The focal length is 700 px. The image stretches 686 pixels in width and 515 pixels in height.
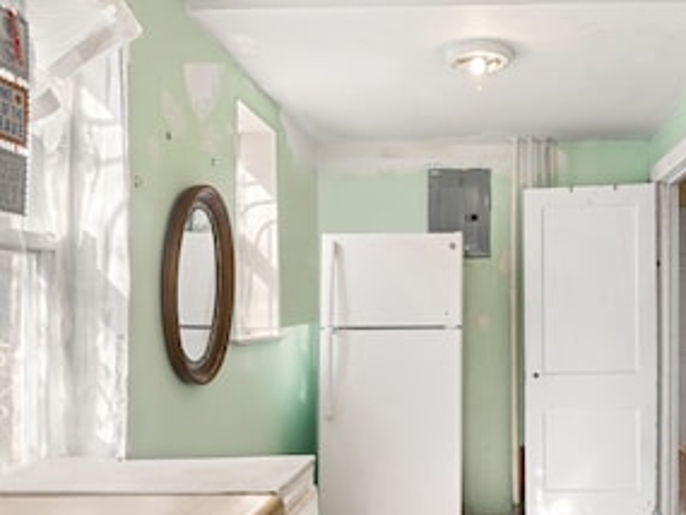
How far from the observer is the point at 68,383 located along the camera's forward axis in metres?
1.95

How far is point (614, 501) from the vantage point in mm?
3525

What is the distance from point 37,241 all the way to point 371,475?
2.14 meters

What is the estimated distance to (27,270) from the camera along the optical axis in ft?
6.11

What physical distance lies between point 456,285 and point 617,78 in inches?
49.6

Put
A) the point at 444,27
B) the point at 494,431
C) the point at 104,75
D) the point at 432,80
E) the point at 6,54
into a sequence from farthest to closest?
the point at 494,431 > the point at 432,80 > the point at 444,27 > the point at 104,75 > the point at 6,54

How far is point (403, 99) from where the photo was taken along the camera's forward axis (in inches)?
135

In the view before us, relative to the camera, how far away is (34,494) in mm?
1412

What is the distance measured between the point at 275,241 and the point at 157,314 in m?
1.28

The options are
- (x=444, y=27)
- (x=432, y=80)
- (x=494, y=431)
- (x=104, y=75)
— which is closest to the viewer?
(x=104, y=75)

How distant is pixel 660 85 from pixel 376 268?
5.29 ft

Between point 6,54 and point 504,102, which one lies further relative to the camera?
point 504,102

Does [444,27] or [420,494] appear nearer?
[444,27]

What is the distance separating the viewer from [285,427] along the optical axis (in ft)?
11.7

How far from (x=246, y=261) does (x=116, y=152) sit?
1.12m

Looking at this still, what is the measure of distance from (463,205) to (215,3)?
2.08 metres

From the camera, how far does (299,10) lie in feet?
8.01

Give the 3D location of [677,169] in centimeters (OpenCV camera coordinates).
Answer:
(168, -45, 330)

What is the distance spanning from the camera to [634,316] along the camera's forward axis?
358cm

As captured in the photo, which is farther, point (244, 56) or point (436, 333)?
point (436, 333)

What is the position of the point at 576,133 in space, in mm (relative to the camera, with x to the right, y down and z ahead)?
(1324, -705, 3845)

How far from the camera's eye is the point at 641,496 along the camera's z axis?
11.4 feet

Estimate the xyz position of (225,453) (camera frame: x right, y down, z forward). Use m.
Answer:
(-0.42, 0.74, 2.73)
